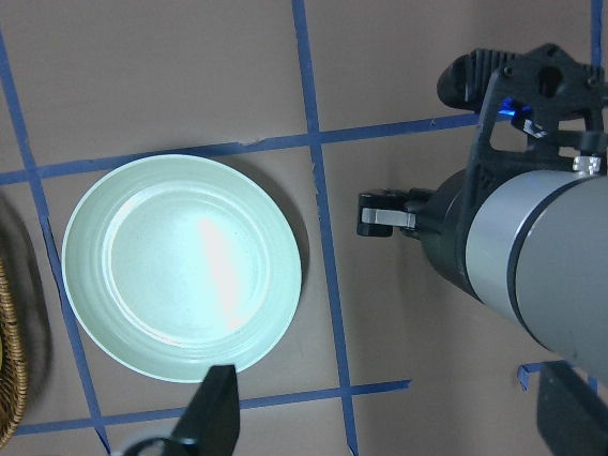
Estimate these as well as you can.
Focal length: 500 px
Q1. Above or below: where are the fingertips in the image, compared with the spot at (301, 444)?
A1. above

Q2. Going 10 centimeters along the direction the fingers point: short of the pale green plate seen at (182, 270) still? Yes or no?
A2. yes

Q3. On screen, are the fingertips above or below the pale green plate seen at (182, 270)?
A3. below

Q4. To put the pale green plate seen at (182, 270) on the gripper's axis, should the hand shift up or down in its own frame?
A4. down

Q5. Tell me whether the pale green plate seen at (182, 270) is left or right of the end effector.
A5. left

